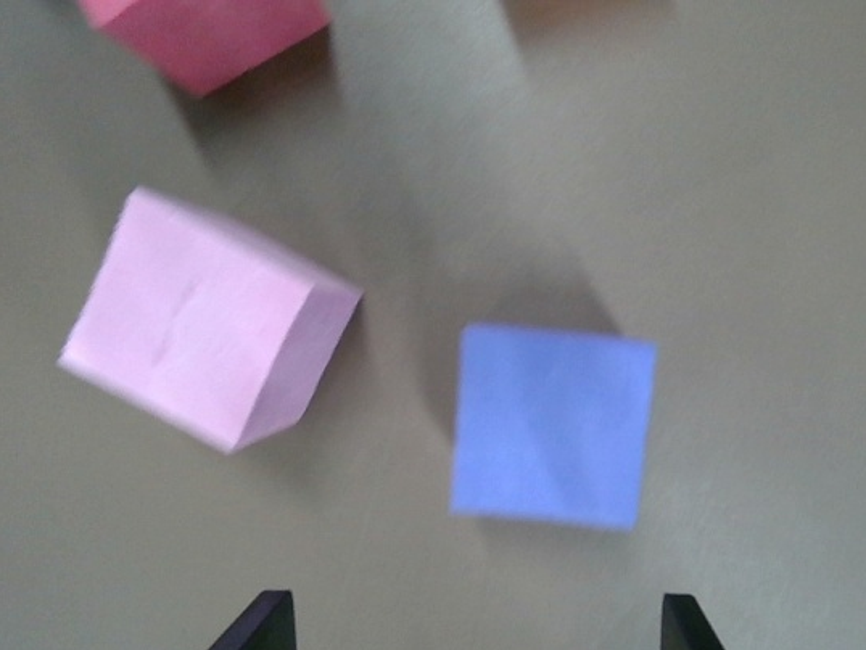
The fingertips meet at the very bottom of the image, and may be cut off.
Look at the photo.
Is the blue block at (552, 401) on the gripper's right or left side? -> Right!
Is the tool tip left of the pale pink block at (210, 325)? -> No
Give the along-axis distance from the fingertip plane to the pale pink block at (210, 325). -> About 0.036 m along the axis.
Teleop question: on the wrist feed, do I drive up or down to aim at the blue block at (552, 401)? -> Nudge it up.
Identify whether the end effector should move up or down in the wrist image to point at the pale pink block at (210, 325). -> Up in the wrist-cam view.
